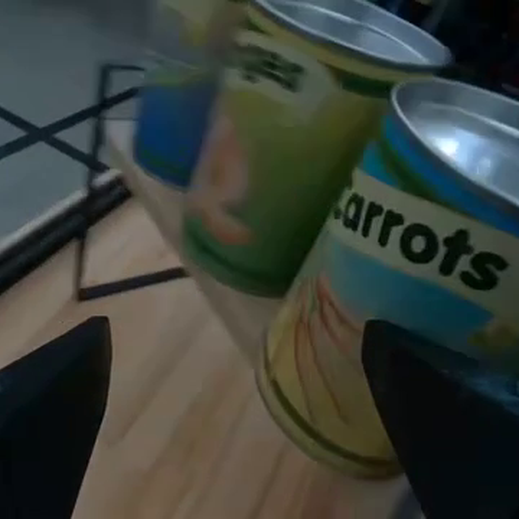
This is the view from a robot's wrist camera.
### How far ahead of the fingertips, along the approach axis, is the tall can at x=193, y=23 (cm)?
11.3 centimetres more.

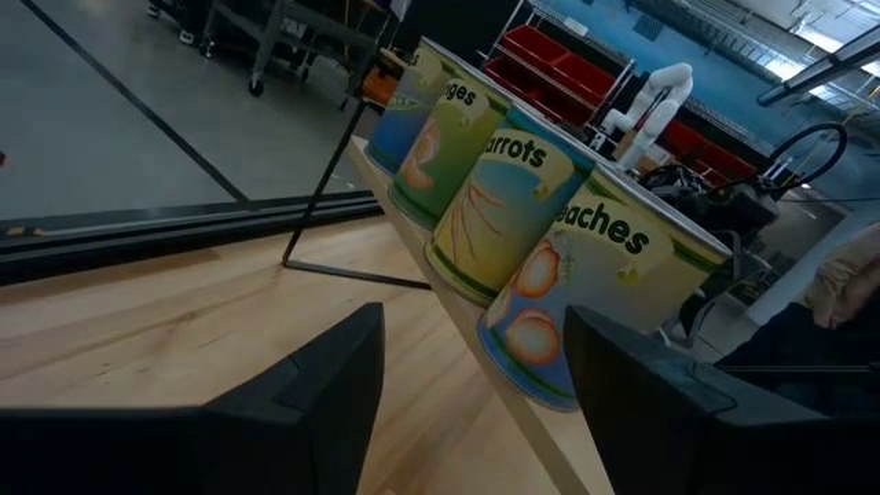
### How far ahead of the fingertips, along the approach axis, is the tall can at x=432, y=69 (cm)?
25.3 centimetres more.

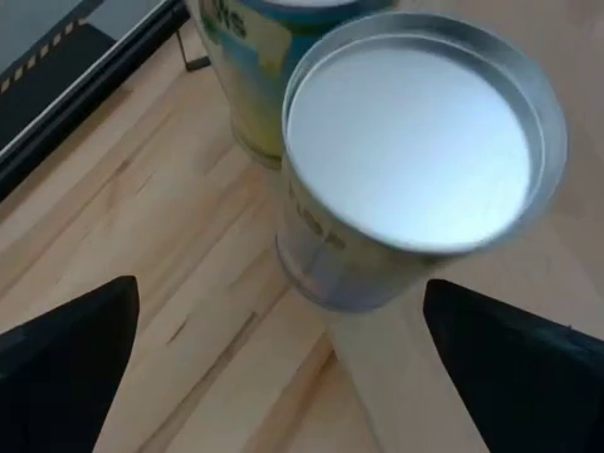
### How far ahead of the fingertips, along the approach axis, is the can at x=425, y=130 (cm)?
0.6 centimetres more.

